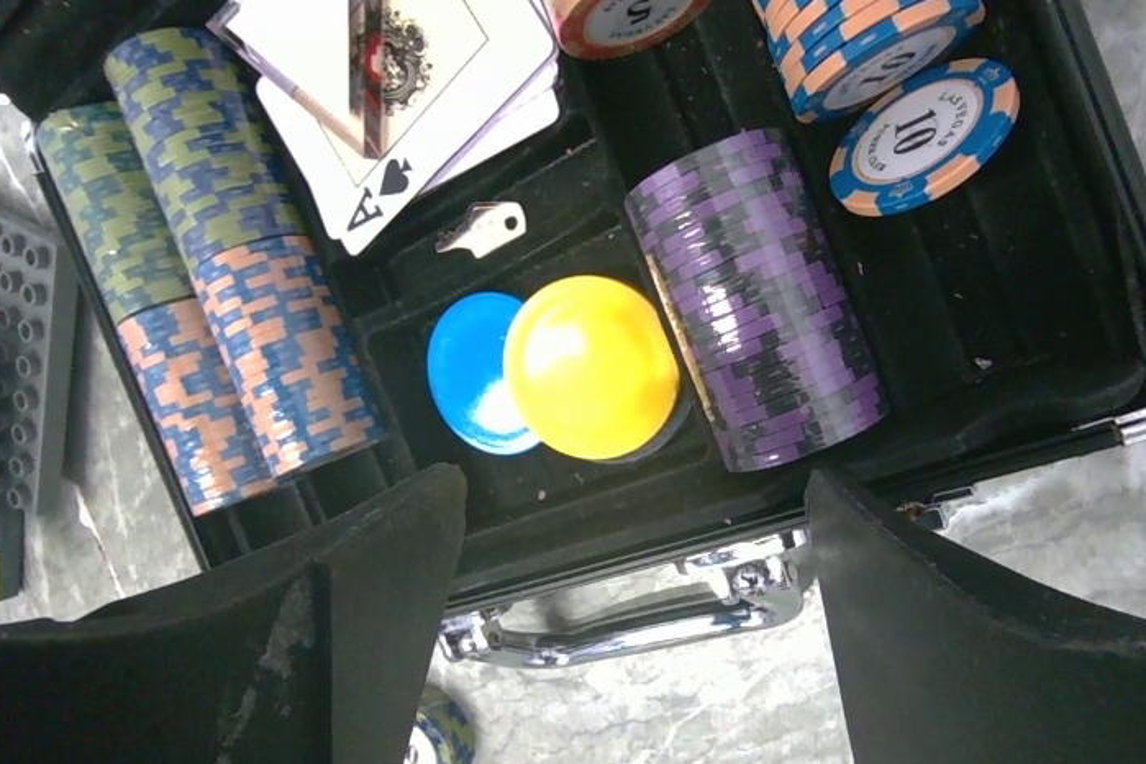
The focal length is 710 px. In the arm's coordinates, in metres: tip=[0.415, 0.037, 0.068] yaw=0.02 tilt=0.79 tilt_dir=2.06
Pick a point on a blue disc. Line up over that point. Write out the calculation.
Blue disc: at (466, 377)
Going straight down, the gripper lands at: (698, 439)
Error right in the image ≈ -0.078 m
Error up in the image ≈ 0.010 m
Image right, in the arm's axes = (cos(yaw), sin(yaw)) = (cos(0.02), sin(0.02)) = (1.000, 0.020)
Image up, in the arm's axes = (-sin(yaw), cos(yaw)) = (-0.020, 1.000)
Move = error right × image right + error up × image up = -0.078 × (1.000, 0.020) + 0.010 × (-0.020, 1.000) = (-0.078, 0.008) m
Goal = tip + move = (0.415, 0.037) + (-0.078, 0.008) = (0.337, 0.045) m
Length of the move = √((-0.078)² + 0.008²) = 0.078 m
Lined up already (within 0.02 m)? 0.078 ≥ 0.02, so no
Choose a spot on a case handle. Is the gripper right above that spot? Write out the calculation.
Case handle: at (756, 573)
Going straight down, the gripper lands at: (698, 439)
Error right in the image ≈ 0.019 m
Error up in the image ≈ -0.029 m
Image right, in the arm's axes = (cos(yaw), sin(yaw)) = (cos(0.02), sin(0.02)) = (1.000, 0.020)
Image up, in the arm's axes = (-sin(yaw), cos(yaw)) = (-0.020, 1.000)
Move = error right × image right + error up × image up = 0.019 × (1.000, 0.020) + (-0.029) × (-0.020, 1.000) = (0.020, -0.029) m
Goal = tip + move = (0.415, 0.037) + (0.020, -0.029) = (0.435, 0.008) m
Length of the move = √(0.020² + (-0.029)²) = 0.035 m
Lined up (within 0.02 m)? 0.035 ≥ 0.02, so no
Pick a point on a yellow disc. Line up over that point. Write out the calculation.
Yellow disc: at (592, 372)
Going straight down, the gripper lands at: (698, 439)
Error right in the image ≈ -0.030 m
Error up in the image ≈ 0.016 m
Image right, in the arm's axes = (cos(yaw), sin(yaw)) = (cos(0.02), sin(0.02)) = (1.000, 0.020)
Image up, in the arm's axes = (-sin(yaw), cos(yaw)) = (-0.020, 1.000)
Move = error right × image right + error up × image up = -0.030 × (1.000, 0.020) + 0.016 × (-0.020, 1.000) = (-0.030, 0.015) m
Goal = tip + move = (0.415, 0.037) + (-0.030, 0.015) = (0.385, 0.052) m
Length of the move = √((-0.030)² + 0.015²) = 0.034 m
Lined up already (within 0.02 m)? 0.034 ≥ 0.02, so no
